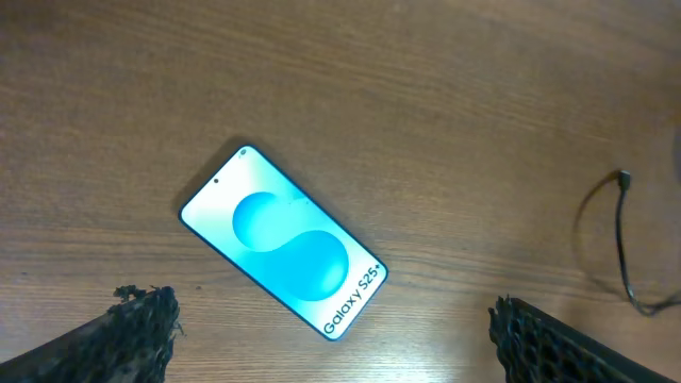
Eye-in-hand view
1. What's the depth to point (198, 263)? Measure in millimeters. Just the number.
252
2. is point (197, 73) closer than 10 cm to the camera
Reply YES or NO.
NO
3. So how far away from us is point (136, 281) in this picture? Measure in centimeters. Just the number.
23.9
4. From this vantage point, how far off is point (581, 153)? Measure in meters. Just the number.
0.377
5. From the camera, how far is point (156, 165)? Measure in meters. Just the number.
0.246
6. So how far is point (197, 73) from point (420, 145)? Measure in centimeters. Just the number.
19.4
